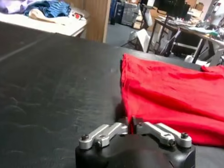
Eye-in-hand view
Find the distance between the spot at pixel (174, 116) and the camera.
approximately 9.9 inches
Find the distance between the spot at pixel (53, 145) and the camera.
approximately 7.1 inches
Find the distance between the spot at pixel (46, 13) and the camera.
approximately 28.5 inches
